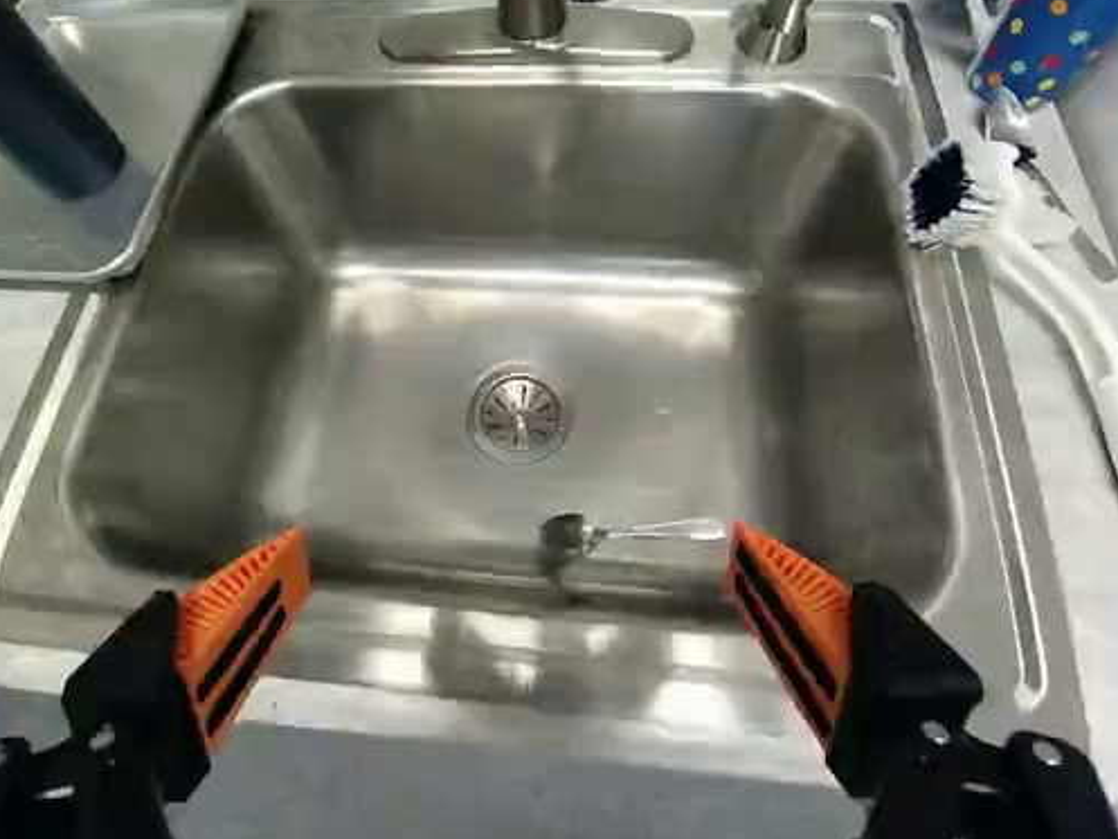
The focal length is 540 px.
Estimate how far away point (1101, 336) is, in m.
0.30
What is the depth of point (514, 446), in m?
0.56
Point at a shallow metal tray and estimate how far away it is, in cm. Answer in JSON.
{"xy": [145, 41], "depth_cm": 48.4}
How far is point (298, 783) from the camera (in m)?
1.01
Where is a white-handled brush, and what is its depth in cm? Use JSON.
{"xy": [966, 192], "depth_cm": 31.1}
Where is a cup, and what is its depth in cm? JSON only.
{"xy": [1074, 7], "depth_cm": 32.0}
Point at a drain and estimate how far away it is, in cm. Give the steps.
Location: (520, 419)
Endpoints: (480, 383), (550, 453)
Span in the image = √((550 − 480)² + (453 − 383)²) = 99 px
Real span ≈ 10.7 cm
Depth = focal length × real span / span in the image = 540 × 10.7 / 99 = 58.4 cm
